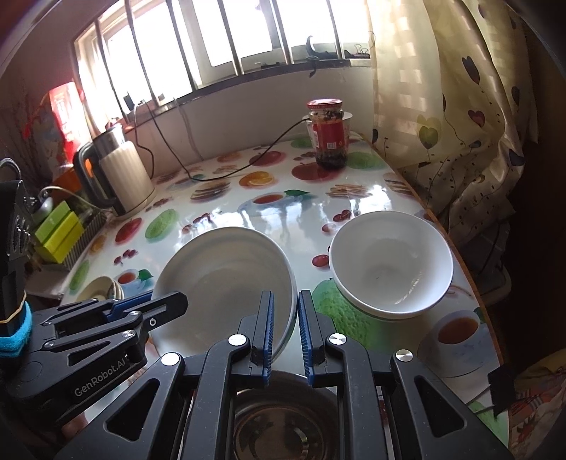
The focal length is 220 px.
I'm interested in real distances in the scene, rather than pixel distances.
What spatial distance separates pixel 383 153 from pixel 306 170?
224 mm

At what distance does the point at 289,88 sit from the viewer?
1.585 feet

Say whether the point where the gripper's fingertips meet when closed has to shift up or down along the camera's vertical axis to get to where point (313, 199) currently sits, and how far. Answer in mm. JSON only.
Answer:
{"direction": "up", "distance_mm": 103}

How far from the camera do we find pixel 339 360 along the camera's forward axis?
0.071 metres

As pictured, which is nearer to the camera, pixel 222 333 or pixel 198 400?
pixel 198 400

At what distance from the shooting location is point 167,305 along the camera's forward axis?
13.2cm

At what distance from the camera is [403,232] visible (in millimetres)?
189

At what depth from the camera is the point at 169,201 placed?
464 mm

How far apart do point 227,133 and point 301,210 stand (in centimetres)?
41.3

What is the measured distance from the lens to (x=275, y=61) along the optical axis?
46.2cm

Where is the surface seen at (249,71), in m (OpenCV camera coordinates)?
(-0.091, -0.469, 0.466)

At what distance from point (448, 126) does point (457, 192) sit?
0.497ft

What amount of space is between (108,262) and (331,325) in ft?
1.537

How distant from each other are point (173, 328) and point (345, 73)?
651 millimetres

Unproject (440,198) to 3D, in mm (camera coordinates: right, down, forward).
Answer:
(355, -95, 390)

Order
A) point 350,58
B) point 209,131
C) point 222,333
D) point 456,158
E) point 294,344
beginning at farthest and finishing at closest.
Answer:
point 209,131
point 350,58
point 456,158
point 294,344
point 222,333

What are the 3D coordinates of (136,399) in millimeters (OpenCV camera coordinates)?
(-46, 50, 43)

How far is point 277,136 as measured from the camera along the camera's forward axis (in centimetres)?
58.1

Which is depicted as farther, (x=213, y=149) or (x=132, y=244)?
(x=213, y=149)

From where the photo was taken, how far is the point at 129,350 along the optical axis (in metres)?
0.071

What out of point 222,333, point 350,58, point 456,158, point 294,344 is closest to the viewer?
point 222,333

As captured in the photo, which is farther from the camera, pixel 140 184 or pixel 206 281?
pixel 140 184

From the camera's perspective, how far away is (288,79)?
46.5 cm

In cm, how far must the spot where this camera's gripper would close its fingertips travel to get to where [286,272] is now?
1.7

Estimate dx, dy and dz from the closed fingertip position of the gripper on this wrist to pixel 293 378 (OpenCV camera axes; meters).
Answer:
(0.007, 0.063, 0.006)

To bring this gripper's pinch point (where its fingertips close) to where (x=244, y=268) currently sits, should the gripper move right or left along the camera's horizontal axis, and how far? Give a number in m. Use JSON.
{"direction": "left", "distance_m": 0.030}

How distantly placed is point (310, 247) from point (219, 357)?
0.215 metres
